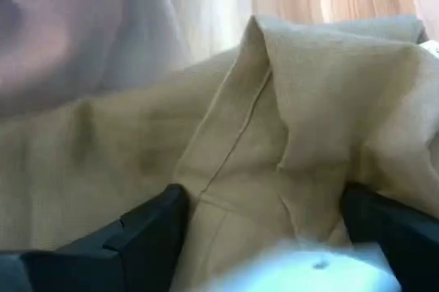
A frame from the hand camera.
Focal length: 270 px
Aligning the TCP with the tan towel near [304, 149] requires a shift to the right.
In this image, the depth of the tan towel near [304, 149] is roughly 9 centimetres.
